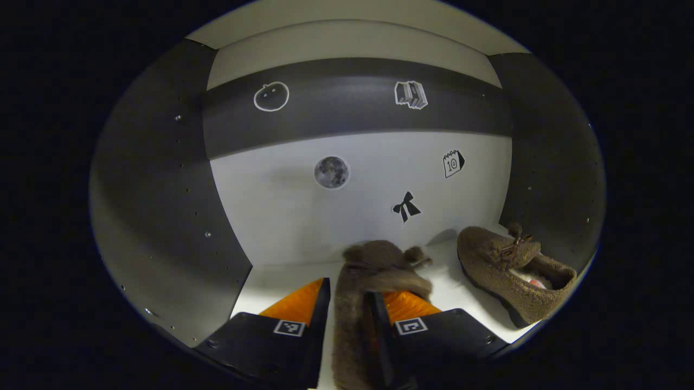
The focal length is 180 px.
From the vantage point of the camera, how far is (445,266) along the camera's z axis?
0.207 m

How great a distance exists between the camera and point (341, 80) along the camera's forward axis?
0.496ft

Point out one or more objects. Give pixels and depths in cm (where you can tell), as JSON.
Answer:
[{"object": "brown fuzzy shoe", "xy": [379, 265]}, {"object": "white shelf", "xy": [282, 284], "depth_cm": 20.9}]

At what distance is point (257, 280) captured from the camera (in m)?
0.212

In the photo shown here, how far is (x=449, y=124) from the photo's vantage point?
178 millimetres

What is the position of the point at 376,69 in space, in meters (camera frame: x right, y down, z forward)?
(0.034, -0.171, 0.146)

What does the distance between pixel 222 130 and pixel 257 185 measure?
98 millimetres

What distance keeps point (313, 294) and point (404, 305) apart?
7.0 centimetres

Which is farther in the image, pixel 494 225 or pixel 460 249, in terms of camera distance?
pixel 494 225

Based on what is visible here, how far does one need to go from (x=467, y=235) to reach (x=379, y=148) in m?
0.183

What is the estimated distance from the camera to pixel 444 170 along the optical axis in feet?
0.671

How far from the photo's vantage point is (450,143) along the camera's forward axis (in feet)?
0.621

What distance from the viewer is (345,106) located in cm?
16.5

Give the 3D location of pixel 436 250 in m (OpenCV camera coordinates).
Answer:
(0.146, 0.095, 0.243)

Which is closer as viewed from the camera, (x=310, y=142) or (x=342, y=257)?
(x=310, y=142)

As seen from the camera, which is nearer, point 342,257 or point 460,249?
point 460,249

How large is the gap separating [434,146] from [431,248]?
18.1cm

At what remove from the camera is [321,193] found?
0.206 metres
